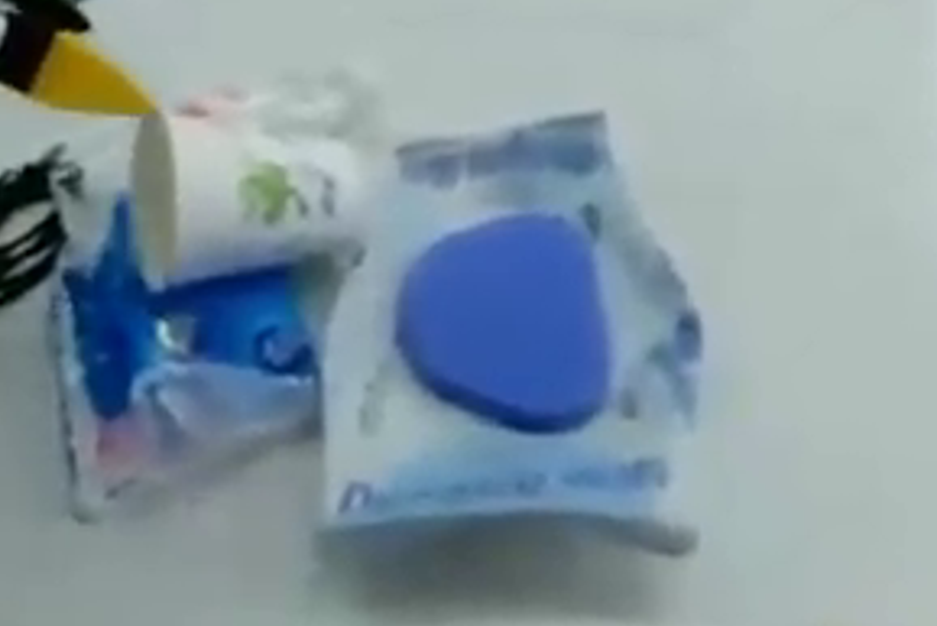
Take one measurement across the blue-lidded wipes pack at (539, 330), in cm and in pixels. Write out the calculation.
Actual size ≈ 13.2 cm
Edge pixels: (332, 323), (702, 336)
Apparent size = √((702 - 332)² + (336 - 323)²) = 370 px
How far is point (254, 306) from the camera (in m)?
0.25
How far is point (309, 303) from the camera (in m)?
0.27
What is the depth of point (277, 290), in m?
0.26
